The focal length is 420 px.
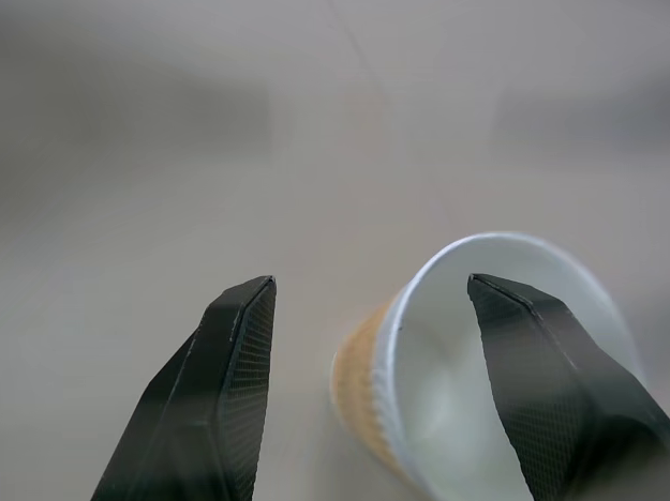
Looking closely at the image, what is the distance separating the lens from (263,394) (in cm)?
8.2

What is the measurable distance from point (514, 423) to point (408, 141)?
178mm

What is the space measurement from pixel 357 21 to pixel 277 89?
0.239ft

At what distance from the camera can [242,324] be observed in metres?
0.072

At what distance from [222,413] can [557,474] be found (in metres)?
0.053

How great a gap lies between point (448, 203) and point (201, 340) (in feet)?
0.597

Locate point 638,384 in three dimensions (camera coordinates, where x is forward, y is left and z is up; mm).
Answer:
(62, -45, -20)

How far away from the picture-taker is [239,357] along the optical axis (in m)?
0.068

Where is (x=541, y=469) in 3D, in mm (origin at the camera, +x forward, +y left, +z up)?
(70, -35, -37)

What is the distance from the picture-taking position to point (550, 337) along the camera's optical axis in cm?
6.9

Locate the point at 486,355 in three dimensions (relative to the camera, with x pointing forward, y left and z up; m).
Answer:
(0.092, -0.033, -0.023)

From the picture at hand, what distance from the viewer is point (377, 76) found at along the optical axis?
0.781 ft

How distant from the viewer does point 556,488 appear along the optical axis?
2.60 inches

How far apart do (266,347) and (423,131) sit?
0.184 metres

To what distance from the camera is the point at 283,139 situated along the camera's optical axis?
0.681 ft

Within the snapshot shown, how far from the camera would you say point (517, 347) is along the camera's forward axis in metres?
0.078

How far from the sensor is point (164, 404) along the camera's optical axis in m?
0.061

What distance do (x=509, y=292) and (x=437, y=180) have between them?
6.07 inches
